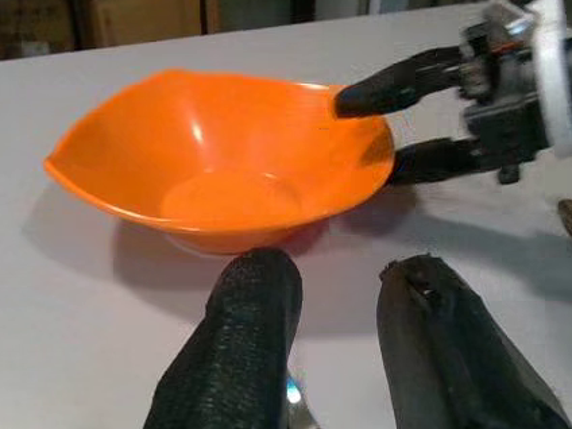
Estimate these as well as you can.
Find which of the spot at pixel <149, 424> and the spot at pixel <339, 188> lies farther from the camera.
spot at pixel <339, 188>

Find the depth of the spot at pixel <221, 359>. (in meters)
0.065

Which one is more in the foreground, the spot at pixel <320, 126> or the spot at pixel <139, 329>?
spot at pixel <139, 329>

